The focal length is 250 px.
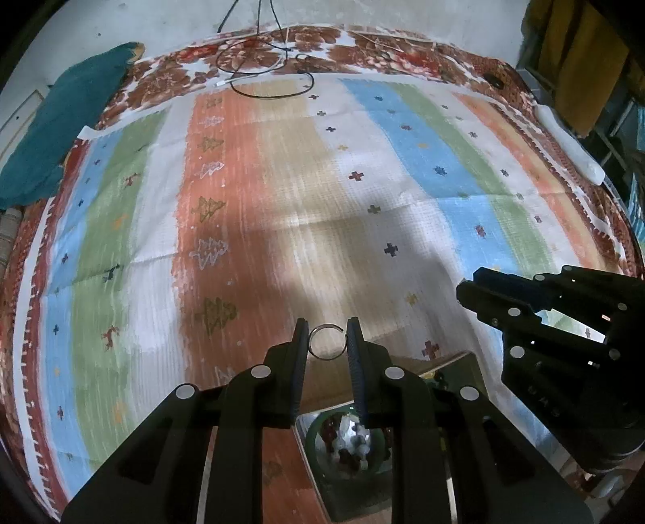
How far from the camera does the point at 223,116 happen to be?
348mm

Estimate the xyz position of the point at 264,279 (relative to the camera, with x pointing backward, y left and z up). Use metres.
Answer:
(-0.234, 0.060, -0.013)

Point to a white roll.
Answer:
[572,140]

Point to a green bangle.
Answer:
(312,437)

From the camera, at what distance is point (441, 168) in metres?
0.334

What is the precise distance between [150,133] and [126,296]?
0.326m

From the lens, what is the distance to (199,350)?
0.193m

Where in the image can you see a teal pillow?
[60, 121]

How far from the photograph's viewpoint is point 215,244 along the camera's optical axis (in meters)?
0.242

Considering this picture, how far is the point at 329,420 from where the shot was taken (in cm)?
17.7

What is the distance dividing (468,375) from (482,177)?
33.8cm

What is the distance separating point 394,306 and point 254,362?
0.142 meters

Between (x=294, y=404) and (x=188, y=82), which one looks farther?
(x=188, y=82)

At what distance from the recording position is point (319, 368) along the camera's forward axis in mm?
204

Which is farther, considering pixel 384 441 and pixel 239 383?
pixel 384 441

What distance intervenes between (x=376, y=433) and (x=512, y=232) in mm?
331

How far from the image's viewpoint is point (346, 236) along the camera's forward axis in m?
0.263

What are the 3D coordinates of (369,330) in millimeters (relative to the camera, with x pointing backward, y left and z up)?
(-223, -39, -60)

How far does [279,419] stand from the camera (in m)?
0.063

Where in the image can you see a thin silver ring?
(326, 342)

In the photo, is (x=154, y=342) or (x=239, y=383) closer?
(x=239, y=383)

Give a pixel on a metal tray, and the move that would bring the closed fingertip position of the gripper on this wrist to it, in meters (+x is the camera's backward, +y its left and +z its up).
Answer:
(310, 463), offset (0.009, 0.010, -0.091)
